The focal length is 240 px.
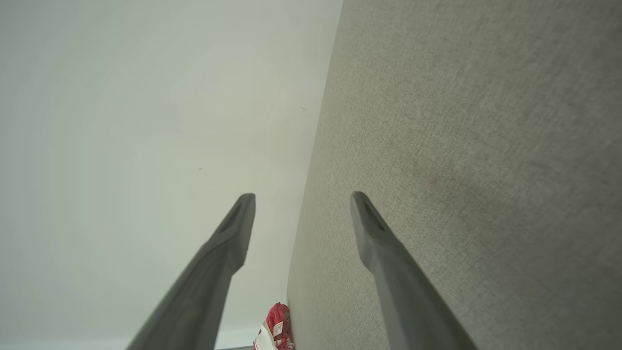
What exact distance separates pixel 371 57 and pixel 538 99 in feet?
0.51

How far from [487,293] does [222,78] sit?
22.23 inches

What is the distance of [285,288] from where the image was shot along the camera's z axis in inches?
40.00

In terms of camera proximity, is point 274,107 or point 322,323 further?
point 274,107

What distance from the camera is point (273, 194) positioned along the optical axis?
2.324 feet

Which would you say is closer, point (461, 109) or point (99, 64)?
point (461, 109)

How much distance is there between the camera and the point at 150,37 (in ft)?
1.44

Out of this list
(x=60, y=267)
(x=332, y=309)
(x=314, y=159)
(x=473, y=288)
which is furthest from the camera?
(x=60, y=267)

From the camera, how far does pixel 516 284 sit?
0.10 meters

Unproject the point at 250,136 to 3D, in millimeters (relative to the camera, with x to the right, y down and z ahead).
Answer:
(-156, -143, 589)

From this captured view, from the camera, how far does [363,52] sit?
0.744 feet

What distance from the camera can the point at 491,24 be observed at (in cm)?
10.7

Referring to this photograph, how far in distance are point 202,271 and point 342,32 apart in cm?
32.3

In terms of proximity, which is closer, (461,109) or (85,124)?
(461,109)

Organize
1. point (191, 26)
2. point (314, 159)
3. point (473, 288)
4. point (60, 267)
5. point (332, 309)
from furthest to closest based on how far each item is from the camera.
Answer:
point (60, 267) → point (191, 26) → point (314, 159) → point (332, 309) → point (473, 288)

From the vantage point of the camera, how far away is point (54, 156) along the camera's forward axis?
0.55m

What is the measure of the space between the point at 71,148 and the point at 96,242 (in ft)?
1.10

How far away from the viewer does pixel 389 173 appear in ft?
0.60

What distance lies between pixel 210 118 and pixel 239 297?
78.7 cm

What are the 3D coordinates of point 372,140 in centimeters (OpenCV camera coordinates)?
(5.2, -4.7, 20.6)

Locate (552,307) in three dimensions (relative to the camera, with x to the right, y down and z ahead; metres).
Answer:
(0.094, 0.045, 0.087)

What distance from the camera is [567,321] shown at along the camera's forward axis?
8.2 centimetres

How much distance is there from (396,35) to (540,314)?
0.19m
